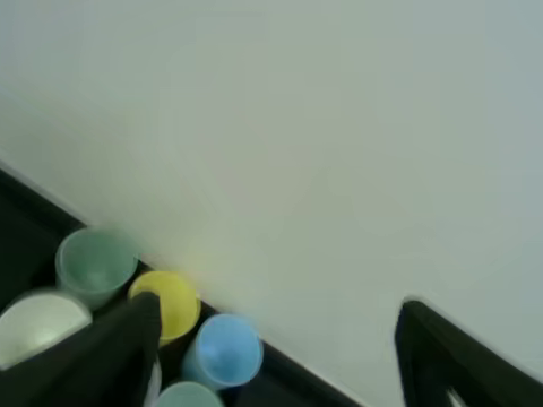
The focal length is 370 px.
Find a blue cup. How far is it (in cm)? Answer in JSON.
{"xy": [224, 357], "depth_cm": 39.8}
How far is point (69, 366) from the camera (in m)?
0.06
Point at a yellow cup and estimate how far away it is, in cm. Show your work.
Position in the image: (163, 283)
Endpoints: (149, 272), (186, 332)
Apparent size = sqrt((186 - 149)^2 + (332 - 272)^2) = 70 px
Actual size ≈ 7.7 cm
Depth = focal length * actual size / apparent size = 370 * 7.7 / 70 = 40.7 cm
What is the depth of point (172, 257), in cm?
42.2
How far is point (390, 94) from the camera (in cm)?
26.2
